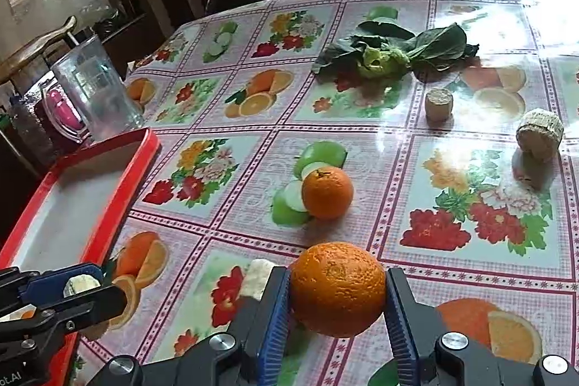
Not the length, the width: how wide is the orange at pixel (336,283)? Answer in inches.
approximately 1.2 in
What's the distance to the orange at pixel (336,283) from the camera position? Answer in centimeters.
approximately 10.6 cm
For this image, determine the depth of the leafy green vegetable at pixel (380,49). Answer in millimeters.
approximately 331 mm
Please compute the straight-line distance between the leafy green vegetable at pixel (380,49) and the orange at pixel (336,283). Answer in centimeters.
approximately 28.7 cm
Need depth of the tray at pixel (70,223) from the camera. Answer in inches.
approximately 12.1 in
